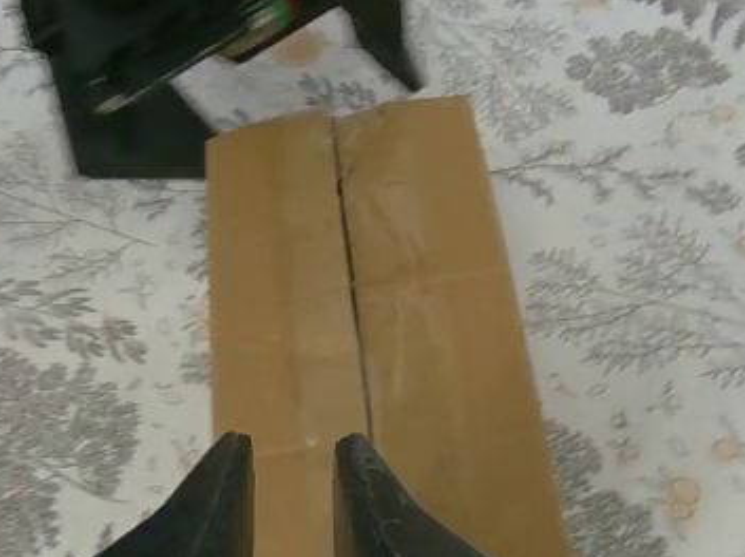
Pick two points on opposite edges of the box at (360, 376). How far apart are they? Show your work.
True span ≈ 9.4 cm
Opposite edges: (213, 398), (526, 353)
Span in pixels = √((526 - 213)² + (398 - 353)²) = 316 px
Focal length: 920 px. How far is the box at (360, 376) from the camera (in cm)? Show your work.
Depth = focal length · true span / span in pixels = 920 · 9.4 / 316 = 27.4 cm
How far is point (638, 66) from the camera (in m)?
0.449
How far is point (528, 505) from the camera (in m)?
0.246
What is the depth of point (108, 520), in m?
0.401
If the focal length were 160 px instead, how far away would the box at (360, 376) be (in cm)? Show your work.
Depth = focal length · true span / span in pixels = 160 · 9.4 / 316 = 4.8 cm
